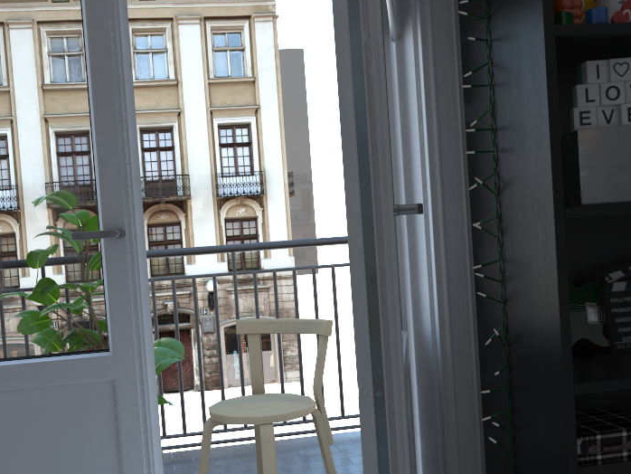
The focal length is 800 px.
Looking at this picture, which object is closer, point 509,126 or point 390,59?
point 509,126

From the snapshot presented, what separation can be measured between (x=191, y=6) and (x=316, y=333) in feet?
73.6

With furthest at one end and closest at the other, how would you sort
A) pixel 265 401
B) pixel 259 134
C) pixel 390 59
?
pixel 259 134 > pixel 265 401 > pixel 390 59

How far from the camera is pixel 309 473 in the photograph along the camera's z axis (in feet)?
11.1

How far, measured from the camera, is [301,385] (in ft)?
12.9

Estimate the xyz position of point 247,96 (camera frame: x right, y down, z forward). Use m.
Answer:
(-2.06, -4.23, 24.27)

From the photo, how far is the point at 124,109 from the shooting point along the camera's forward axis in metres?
1.73

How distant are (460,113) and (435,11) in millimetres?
219

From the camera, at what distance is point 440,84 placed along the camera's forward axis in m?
1.72

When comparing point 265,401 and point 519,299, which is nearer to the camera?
point 519,299

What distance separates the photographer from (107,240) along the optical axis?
5.63 feet

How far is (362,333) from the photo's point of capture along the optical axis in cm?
130

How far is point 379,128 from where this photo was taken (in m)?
1.27

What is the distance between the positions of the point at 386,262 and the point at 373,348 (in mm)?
138

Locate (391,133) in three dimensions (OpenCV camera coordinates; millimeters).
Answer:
(168, -229, 1801)

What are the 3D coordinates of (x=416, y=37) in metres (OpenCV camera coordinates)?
(0.21, -0.42, 1.74)

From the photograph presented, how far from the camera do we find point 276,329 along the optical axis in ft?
9.98

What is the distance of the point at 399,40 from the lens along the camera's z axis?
182 cm

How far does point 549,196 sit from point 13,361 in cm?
113

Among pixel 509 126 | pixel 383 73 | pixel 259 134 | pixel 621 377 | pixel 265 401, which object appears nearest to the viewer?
pixel 383 73

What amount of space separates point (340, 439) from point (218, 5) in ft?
71.5

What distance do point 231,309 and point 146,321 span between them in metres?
22.4
